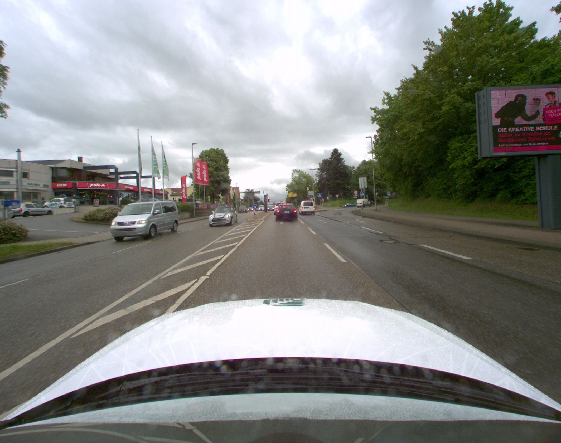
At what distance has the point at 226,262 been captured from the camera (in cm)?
677

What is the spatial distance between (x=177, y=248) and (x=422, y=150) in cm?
2413

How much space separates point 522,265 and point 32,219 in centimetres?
3328

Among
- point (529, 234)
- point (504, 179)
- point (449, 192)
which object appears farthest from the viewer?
point (449, 192)

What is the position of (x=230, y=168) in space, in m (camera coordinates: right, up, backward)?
(-14.27, 14.93, -71.77)

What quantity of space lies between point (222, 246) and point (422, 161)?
924 inches

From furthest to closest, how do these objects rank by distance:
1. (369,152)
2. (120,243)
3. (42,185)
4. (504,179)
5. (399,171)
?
1. (42,185)
2. (399,171)
3. (369,152)
4. (504,179)
5. (120,243)

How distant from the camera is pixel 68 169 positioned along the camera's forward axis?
41552mm

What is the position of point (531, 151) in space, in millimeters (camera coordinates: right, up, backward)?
(10030, 2751, -10031)

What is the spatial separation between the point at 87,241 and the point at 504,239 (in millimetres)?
18610

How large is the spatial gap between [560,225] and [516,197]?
9668 millimetres

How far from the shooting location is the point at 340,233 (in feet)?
41.0

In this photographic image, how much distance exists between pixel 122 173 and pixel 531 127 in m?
59.4

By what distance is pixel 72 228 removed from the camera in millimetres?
18890

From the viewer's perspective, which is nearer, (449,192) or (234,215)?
(234,215)

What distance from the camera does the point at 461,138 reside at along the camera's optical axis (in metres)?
19.0

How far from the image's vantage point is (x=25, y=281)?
599cm

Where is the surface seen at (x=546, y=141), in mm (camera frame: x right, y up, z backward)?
(10623, 3176, -9984)

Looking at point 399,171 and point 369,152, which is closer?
point 369,152

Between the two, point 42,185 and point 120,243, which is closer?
point 120,243

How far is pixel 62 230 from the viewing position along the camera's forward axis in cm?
1747

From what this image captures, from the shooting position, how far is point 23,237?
13599 mm

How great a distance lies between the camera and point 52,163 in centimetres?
4070
